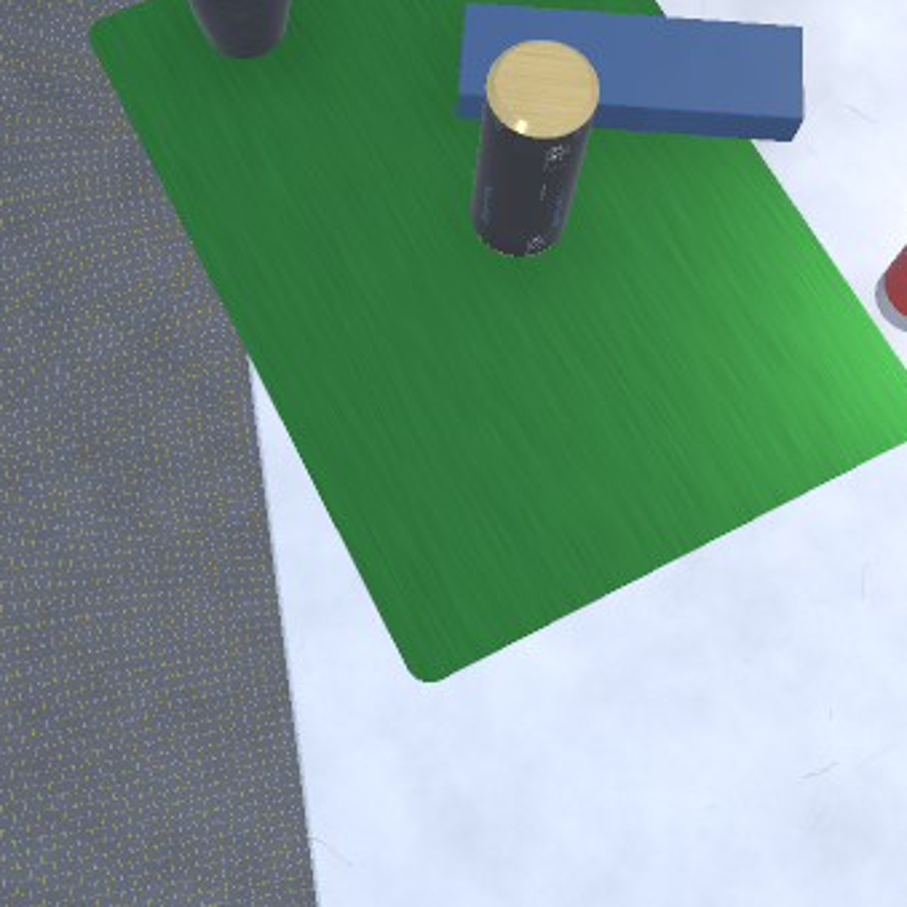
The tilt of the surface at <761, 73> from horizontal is 0°.
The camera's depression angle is 72°.
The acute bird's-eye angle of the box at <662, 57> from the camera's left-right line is 4°.
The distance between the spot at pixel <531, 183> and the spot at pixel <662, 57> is 15.3 cm.
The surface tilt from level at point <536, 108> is 1°.
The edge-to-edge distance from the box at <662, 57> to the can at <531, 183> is 3.4 cm.
